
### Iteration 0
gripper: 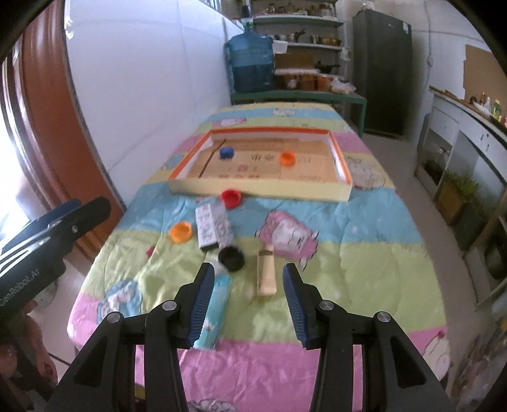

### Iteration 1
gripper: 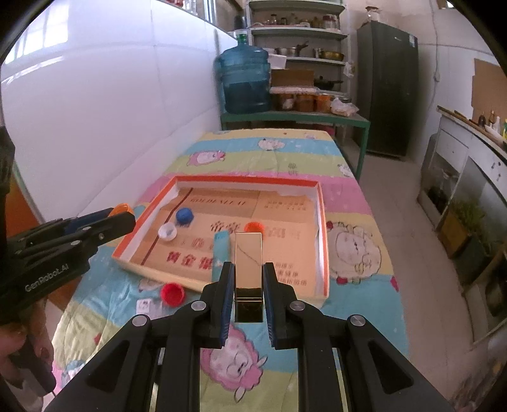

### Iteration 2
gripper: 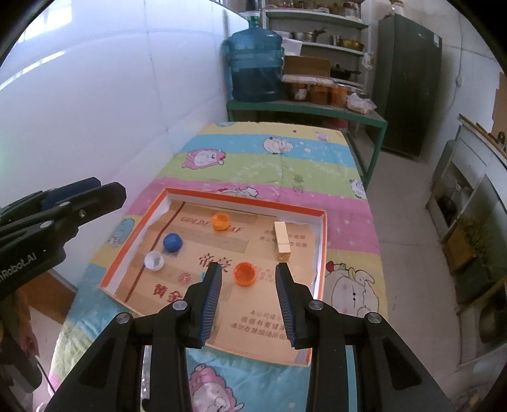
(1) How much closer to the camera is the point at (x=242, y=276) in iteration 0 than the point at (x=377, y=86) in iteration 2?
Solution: 105.0 centimetres
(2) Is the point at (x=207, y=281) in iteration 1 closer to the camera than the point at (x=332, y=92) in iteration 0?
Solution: yes
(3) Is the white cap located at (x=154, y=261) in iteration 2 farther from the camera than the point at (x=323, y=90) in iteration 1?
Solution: no
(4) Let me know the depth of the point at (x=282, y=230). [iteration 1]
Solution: roughly 29.3 centimetres
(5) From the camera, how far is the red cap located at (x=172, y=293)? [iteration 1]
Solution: roughly 22.1 centimetres
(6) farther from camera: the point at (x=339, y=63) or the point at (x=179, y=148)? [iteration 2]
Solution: the point at (x=339, y=63)
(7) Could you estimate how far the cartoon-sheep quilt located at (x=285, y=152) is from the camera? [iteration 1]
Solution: roughly 52.5 centimetres
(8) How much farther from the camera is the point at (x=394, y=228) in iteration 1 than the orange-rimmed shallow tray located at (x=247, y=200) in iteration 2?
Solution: 62.8 centimetres
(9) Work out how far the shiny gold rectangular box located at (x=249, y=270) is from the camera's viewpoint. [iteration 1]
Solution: roughly 11.8 centimetres
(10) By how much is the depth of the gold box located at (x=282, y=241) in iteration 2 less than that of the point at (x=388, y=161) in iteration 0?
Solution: 105.0 centimetres
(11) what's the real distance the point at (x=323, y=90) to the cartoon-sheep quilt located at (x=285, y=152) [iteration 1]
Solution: roughly 167.1 centimetres
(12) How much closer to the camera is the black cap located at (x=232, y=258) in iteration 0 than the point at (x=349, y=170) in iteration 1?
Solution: 22.3 centimetres
